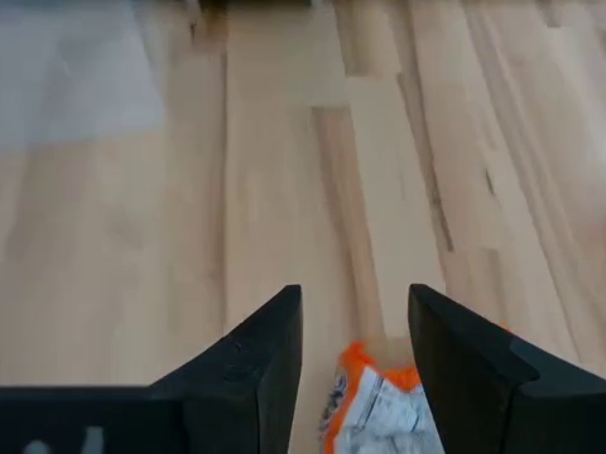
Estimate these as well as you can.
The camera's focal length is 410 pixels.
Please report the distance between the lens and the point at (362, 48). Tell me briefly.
Its depth is about 33.2cm.
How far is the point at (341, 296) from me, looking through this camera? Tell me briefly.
Estimated at 24.6cm.
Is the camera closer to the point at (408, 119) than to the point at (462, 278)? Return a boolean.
false
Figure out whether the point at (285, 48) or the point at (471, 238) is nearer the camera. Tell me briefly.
The point at (471, 238) is in front.
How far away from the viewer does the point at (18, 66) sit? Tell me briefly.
Looks like 31.9cm.
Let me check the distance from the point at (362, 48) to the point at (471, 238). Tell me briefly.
Roughly 18.0cm.
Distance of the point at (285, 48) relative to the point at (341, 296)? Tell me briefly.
Close to 21.0cm.
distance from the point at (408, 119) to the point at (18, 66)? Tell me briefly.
approx 29.8cm
